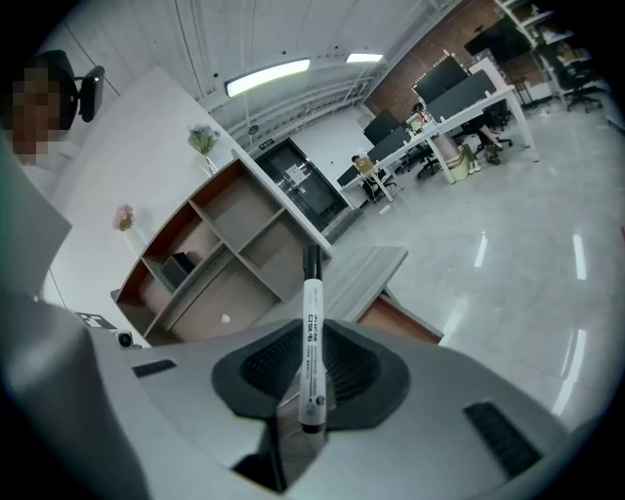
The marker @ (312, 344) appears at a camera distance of 10.0 cm.
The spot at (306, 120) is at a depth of 276.5 cm.
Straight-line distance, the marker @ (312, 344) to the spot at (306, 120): 402.3 cm.
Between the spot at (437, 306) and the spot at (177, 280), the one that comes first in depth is the spot at (177, 280).
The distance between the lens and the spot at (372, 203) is 304.4 cm.
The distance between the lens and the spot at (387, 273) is 29.0 cm.
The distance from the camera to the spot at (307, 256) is 12.9 cm.
